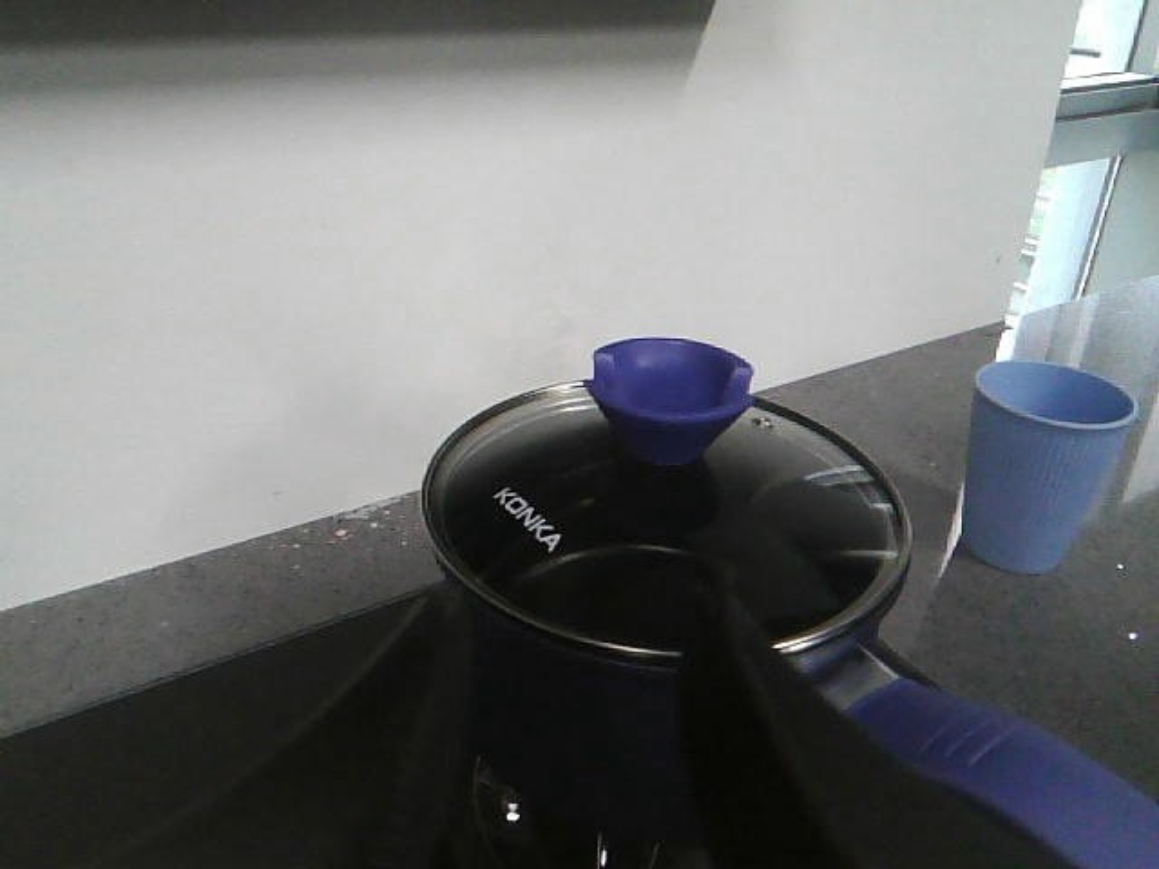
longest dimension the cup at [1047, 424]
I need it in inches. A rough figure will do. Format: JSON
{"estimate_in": 5}

